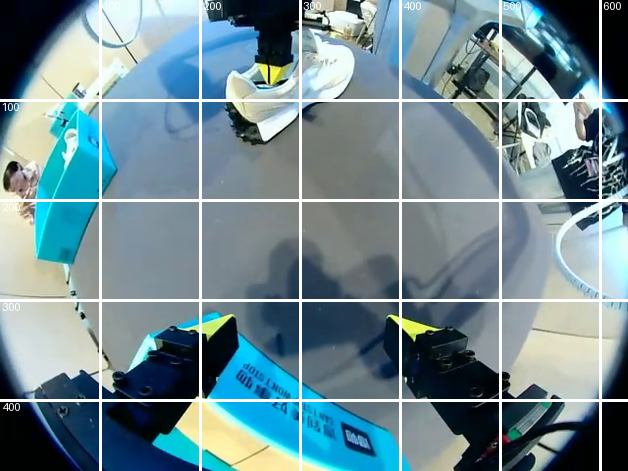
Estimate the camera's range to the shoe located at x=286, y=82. Around 8.8 inches
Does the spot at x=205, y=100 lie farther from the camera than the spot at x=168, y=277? Yes
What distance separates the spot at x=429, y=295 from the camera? Around 10.6 inches
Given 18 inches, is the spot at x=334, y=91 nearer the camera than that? Yes
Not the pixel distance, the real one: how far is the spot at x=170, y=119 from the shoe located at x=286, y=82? Around 11.5 inches
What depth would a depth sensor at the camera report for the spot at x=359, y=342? Around 10.2 inches
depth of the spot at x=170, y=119 Around 12.4 inches
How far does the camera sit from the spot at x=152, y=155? Around 11.8 inches
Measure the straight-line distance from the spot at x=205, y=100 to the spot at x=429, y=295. Around 21.8 inches
